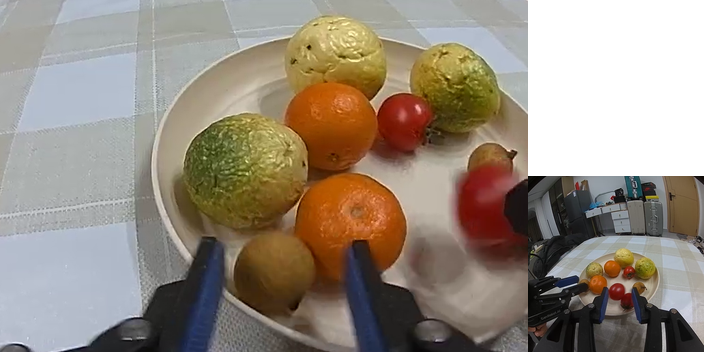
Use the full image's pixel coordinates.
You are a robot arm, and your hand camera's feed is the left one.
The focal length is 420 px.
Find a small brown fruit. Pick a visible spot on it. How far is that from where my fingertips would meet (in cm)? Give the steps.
Where the fingertips would meet: pixel (283, 250), depth ≈ 13.1 cm
Small brown fruit: pixel (275, 274), depth ≈ 12.6 cm
Ahead = object depth − fingertip depth = 12.6 − 13.1 = -0.5 cm
Right of the fingertips ≈ -0.3 cm
Down from the fingertips ≈ 0.7 cm
Total distance = √(ahead² + right² + down²) = √((-0.5)² + (-0.3)² + 0.7²) = 0.9 cm
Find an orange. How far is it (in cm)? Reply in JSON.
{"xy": [350, 226], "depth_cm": 13.6}
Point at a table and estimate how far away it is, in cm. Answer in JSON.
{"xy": [22, 137], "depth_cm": 21.0}
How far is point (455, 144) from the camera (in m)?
0.219
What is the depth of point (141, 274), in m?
0.157
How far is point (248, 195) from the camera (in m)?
0.144
